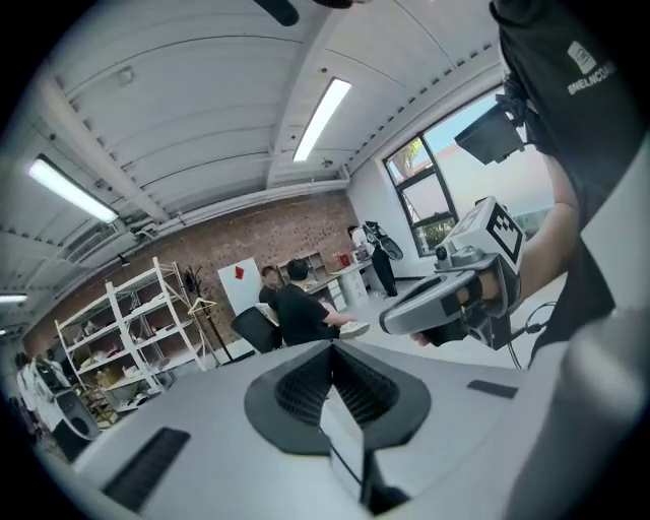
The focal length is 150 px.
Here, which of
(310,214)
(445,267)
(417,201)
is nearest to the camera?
(445,267)

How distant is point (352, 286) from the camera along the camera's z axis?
280.5cm

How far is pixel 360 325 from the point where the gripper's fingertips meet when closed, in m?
1.319

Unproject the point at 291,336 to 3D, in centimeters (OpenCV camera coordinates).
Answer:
(-29.6, 60.9, 117.4)

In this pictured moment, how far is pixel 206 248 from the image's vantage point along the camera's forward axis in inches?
87.24

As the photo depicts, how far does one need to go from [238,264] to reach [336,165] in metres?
2.775

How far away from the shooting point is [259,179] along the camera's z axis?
96.67 inches

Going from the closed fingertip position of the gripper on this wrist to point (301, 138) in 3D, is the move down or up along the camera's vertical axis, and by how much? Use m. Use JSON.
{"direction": "up", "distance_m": 1.499}

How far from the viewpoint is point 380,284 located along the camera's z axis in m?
3.236

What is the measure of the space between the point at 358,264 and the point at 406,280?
123.2 cm

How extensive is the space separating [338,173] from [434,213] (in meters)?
2.308

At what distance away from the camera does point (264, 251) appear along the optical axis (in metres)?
2.669

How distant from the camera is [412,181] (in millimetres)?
2444

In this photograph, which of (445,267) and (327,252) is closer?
(445,267)

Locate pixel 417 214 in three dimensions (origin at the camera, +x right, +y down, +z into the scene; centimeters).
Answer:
(175.5, -94.2, 267.6)

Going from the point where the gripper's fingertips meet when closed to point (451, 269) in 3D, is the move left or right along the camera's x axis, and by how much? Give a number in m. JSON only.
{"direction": "right", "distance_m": 0.136}

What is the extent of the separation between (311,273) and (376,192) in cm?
216.9

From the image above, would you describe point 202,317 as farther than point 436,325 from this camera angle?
Yes

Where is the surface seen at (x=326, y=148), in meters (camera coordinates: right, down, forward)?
(-0.026, -1.985, 2.301)

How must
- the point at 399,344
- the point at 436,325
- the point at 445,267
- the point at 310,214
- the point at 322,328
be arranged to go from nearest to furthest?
the point at 436,325, the point at 445,267, the point at 322,328, the point at 399,344, the point at 310,214

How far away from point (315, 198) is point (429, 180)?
2.295 metres

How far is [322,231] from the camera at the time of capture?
3.234 metres

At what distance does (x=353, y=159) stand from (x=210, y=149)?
2.666m

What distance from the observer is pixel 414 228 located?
281.2cm

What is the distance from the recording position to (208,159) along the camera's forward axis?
1.460 meters

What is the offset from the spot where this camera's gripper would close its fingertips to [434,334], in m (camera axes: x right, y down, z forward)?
(0.121, 0.034, 0.045)
